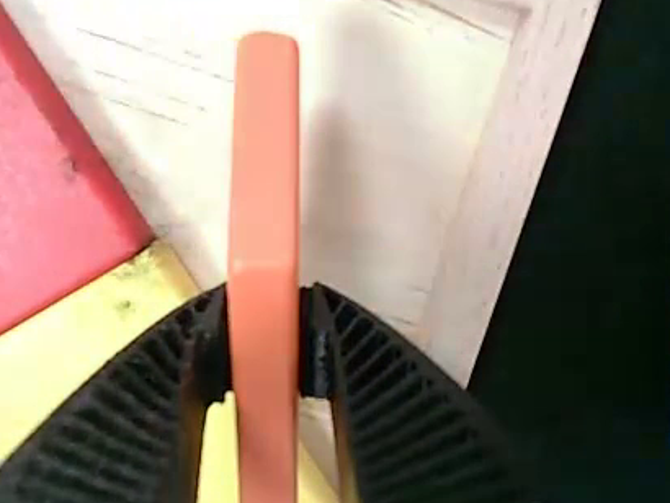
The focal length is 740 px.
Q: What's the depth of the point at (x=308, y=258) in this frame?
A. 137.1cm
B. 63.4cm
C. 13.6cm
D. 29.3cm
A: C
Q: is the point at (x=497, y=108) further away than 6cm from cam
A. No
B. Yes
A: B
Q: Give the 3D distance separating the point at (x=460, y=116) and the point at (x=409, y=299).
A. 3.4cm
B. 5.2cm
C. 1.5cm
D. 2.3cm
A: A
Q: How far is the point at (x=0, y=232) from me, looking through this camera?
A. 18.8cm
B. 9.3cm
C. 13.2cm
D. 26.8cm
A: C
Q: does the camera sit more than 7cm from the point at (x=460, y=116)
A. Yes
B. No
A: A
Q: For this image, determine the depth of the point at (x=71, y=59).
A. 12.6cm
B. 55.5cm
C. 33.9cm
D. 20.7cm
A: A
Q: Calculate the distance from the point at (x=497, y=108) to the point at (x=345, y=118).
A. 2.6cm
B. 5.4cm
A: A
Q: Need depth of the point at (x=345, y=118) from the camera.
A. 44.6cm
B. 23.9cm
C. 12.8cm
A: C
